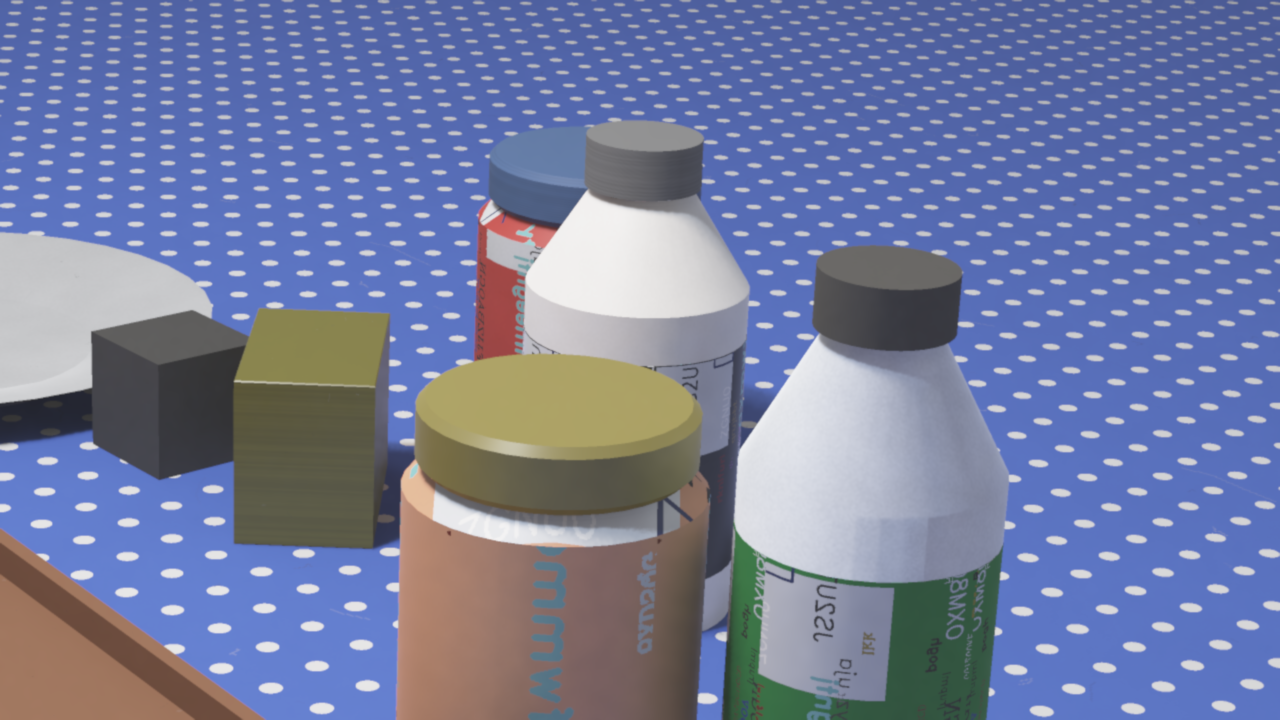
Query: I'd like the distance from the camera to the cube at (166, 392). In inches, please. Digits only.
Result: 33.1
Query: Determine the distance from the jar at (552, 544) to the block at (311, 428). In inches, please. Digits only.
Result: 8.5
Query: Nearer to camera: the jar at (552, 544), or the block at (311, 428)?
Result: jar
Query: Does the spot at (715, 106) appear deeper in the image than the bottle at (869, 512)? (yes/no)
Result: yes
Query: From the viewpoint of this shot, is the spot at (582, 536) under 10 inches away? (yes/no)
Result: no
Query: Tell me the distance between the camera and the spot at (97, 27). In inches, please. Digits only.
Result: 54.2
Query: what is distance of the spot at (939, 521) to the camera
In inches, please. Digits only.
Result: 23.1
Query: For this image, is the spot at (703, 646) less than 64 inches away from the camera? (yes/no)
Result: yes
